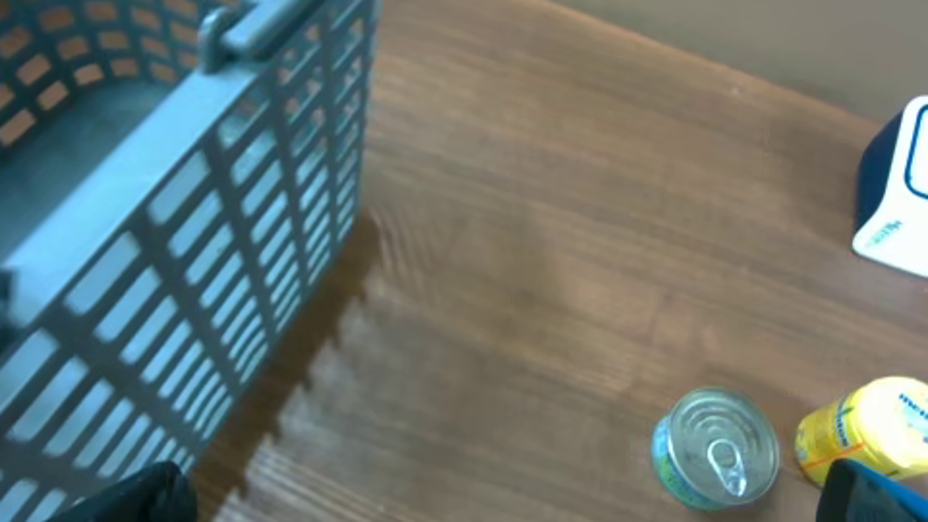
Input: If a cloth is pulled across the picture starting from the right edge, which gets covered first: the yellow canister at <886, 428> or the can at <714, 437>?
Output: the yellow canister
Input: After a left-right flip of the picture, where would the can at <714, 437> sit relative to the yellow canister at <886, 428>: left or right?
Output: right
